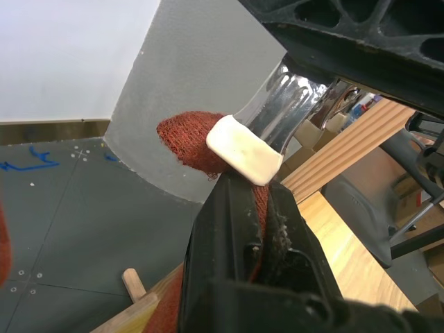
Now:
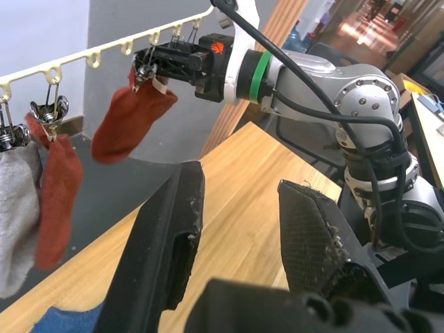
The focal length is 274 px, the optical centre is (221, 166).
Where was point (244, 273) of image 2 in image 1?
out of view
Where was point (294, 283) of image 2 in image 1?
on the gripper
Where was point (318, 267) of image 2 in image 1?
on the gripper
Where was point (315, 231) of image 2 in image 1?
on the gripper
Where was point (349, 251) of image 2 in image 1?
on the gripper
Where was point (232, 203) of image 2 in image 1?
hidden
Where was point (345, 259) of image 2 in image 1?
on the gripper
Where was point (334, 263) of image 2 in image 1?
on the gripper
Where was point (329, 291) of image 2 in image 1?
on the gripper
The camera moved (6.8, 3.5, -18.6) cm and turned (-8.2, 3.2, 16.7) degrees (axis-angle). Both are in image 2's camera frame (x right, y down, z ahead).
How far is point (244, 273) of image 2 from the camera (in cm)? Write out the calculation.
Match in image 1: out of view, so can't triangulate
Depth ≈ 39.0 cm
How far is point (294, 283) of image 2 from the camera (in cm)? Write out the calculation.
Match in image 1: it moves with the camera, so can't triangulate
Depth ≈ 7.7 cm
